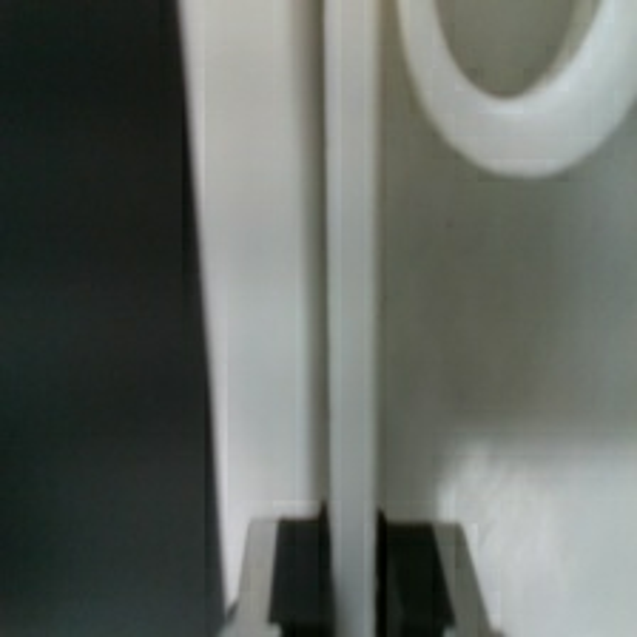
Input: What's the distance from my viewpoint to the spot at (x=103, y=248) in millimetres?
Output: roughly 127 millimetres
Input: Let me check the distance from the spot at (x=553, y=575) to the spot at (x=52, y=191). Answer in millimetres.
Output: roughly 144 millimetres
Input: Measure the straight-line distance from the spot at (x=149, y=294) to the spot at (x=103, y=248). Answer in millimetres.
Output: roughly 15 millimetres
